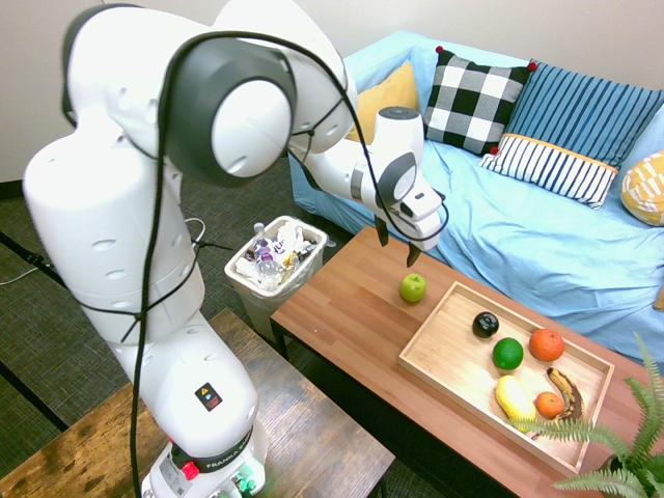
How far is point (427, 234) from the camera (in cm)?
77.3
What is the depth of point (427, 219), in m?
0.762
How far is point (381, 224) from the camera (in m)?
0.923
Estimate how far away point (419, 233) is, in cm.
78.8
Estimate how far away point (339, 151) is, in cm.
68.6
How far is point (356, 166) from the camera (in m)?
0.664
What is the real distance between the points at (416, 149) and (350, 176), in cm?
13.1
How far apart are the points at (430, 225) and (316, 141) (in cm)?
35.8
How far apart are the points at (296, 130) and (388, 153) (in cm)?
23.6
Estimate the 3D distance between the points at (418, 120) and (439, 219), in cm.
19.0
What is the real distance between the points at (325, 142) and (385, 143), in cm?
20.5
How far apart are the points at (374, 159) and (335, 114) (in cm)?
21.2
